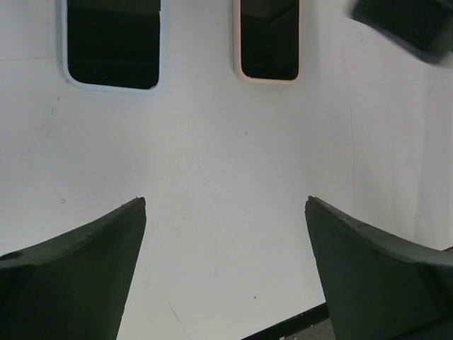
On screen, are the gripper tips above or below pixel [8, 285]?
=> Above
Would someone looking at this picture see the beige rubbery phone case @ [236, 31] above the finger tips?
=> Yes
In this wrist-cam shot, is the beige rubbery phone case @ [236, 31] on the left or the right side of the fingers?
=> Right
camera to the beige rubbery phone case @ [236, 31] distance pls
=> 0.273m
